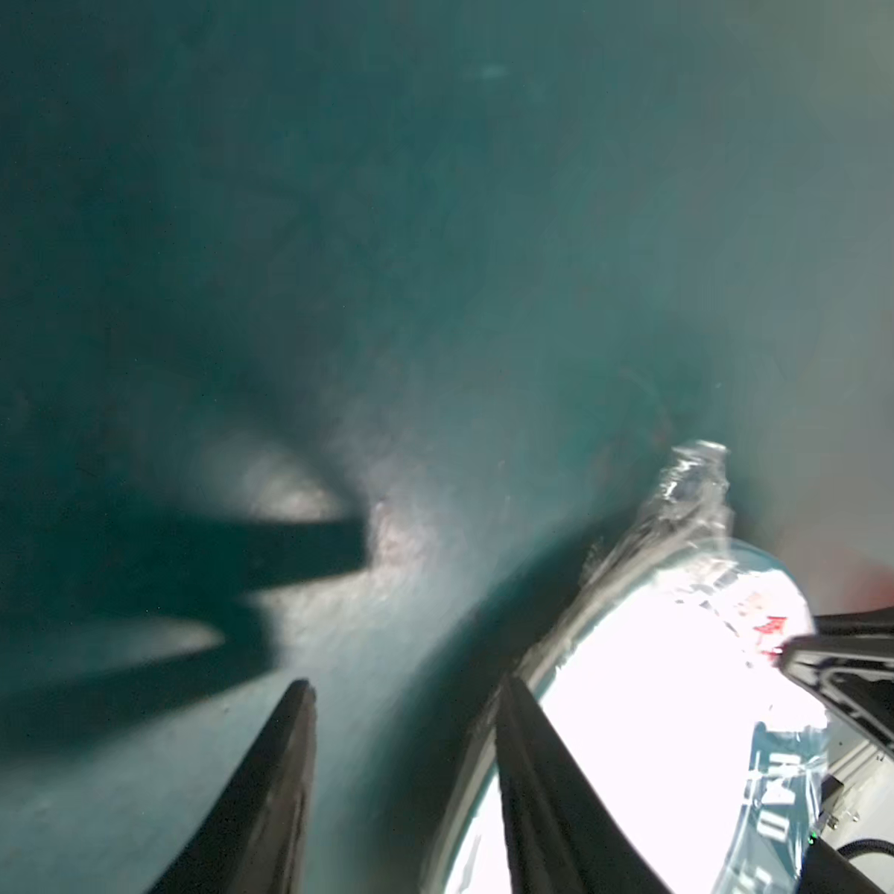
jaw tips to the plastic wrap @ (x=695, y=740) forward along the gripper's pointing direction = 2.5in
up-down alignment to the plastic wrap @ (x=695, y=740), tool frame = down 4.1in
